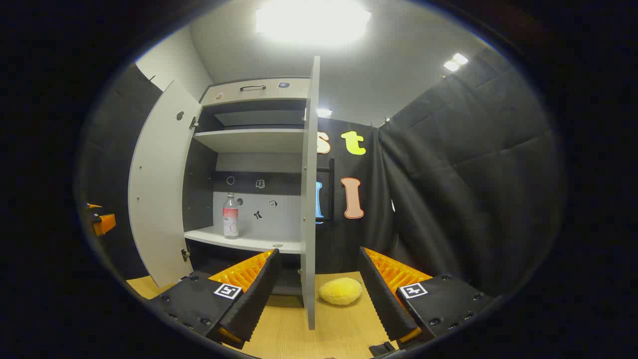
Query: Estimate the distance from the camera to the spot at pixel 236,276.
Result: 87 mm from the camera.
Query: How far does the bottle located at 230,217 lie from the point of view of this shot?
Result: 547 mm from the camera.
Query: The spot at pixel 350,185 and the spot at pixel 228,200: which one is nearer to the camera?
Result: Closer: the spot at pixel 228,200
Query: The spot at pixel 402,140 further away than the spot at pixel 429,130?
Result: yes
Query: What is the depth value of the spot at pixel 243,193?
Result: Close to 777 mm.
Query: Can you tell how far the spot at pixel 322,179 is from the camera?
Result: The depth is 1002 mm.
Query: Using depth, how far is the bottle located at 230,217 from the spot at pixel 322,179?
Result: The distance is about 612 mm.
